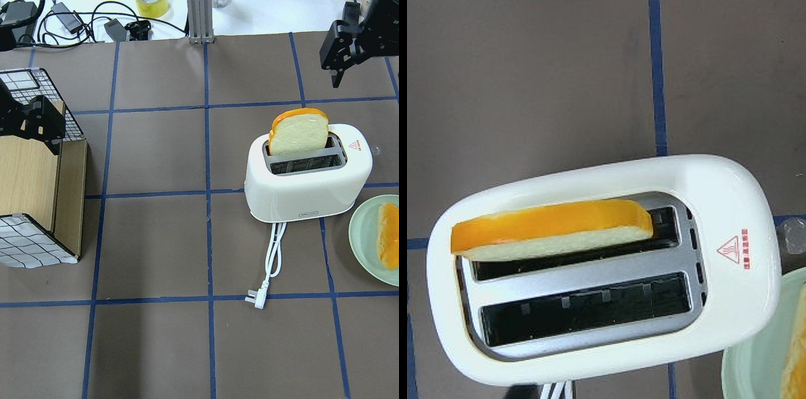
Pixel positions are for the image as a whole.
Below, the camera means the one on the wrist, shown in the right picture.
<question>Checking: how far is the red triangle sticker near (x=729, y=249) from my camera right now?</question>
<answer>The red triangle sticker near (x=729, y=249) sits about 12.9 in away.</answer>
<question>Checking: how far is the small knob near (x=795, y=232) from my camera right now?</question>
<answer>The small knob near (x=795, y=232) sits about 13.6 in away.</answer>
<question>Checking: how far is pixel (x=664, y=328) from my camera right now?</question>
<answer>Pixel (x=664, y=328) sits about 13.2 in away.</answer>
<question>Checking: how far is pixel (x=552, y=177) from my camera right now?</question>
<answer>Pixel (x=552, y=177) sits about 13.6 in away.</answer>
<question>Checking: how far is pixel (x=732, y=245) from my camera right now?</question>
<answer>Pixel (x=732, y=245) sits about 12.8 in away.</answer>
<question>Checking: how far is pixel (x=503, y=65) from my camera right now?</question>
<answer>Pixel (x=503, y=65) sits about 19.4 in away.</answer>
